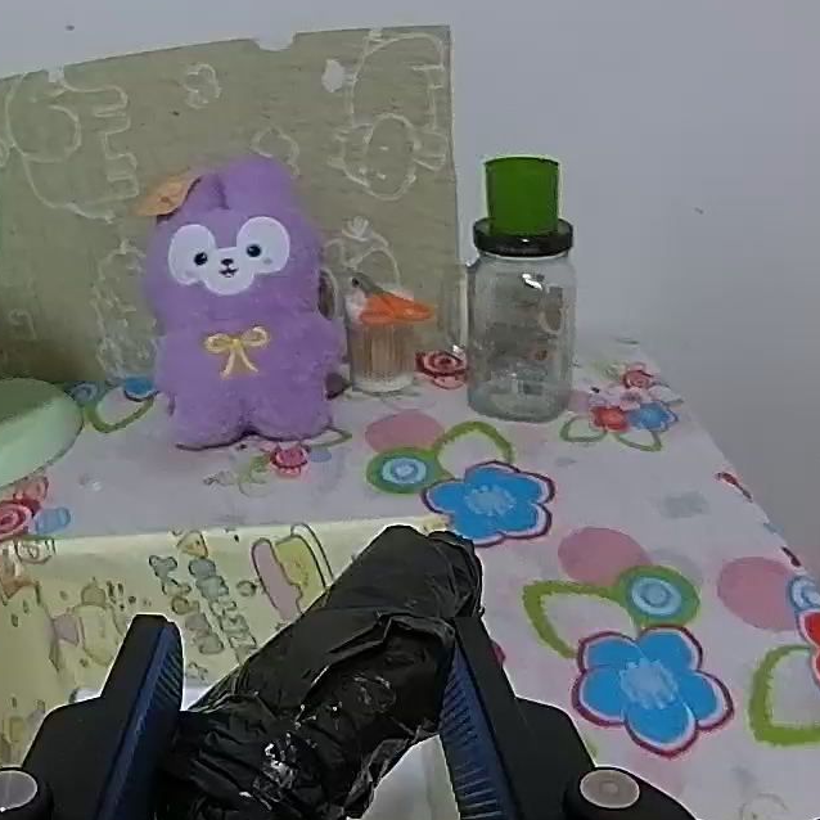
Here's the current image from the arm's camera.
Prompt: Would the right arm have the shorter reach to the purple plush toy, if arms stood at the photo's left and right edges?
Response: no

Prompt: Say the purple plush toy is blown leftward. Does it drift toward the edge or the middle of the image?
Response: the edge

